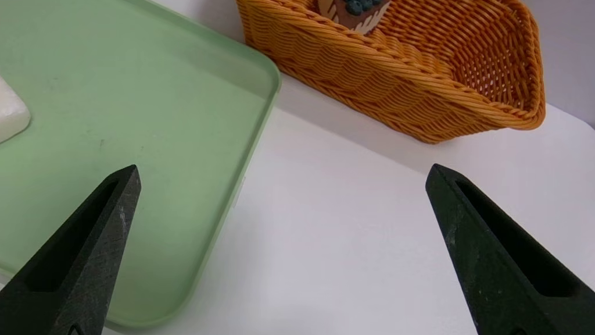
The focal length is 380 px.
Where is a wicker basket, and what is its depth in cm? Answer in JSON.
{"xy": [454, 60], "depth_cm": 43.0}
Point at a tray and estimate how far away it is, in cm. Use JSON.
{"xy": [146, 92], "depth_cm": 31.7}
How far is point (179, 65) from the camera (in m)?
0.341
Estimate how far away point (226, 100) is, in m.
0.335
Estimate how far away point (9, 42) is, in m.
0.304
